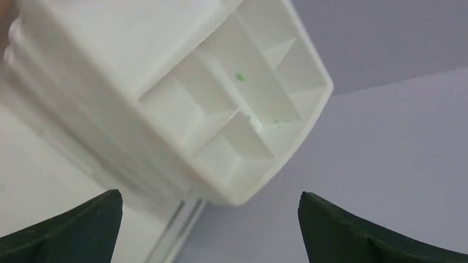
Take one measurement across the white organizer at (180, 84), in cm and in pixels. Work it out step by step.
True size ≈ 35.7 cm
Edge pixels: (28, 101), (326, 101)
Apparent size = 326 - 28 = 298 px
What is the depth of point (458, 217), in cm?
30.9
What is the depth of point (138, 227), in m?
0.454
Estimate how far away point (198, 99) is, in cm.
30.9
